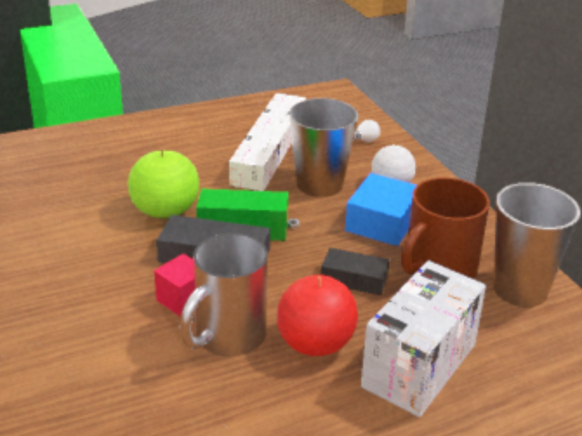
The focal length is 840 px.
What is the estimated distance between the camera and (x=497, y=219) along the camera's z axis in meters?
0.86

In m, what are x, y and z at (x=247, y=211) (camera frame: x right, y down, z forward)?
(-0.049, -0.008, 0.962)

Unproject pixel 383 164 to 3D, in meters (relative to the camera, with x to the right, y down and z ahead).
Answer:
(0.116, -0.068, 1.050)

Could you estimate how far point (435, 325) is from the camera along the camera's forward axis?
2.468 ft

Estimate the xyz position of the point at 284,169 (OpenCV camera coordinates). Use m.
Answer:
(-0.009, -0.065, 1.117)

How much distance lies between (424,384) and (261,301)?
174 millimetres

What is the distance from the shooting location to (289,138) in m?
1.16

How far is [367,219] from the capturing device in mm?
979

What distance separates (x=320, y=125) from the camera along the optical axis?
1.08m

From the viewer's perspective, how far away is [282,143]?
1121 millimetres

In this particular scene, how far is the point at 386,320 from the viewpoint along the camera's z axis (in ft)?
2.48

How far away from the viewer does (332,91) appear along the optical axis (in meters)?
1.32

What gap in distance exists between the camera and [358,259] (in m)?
0.92
